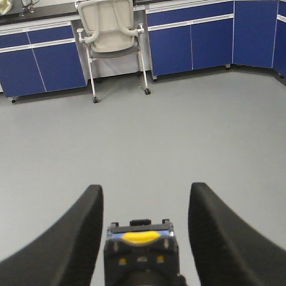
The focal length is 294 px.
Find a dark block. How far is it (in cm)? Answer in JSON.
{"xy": [140, 247], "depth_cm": 11.3}
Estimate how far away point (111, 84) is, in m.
3.05
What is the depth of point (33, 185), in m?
1.76
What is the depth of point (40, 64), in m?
2.74
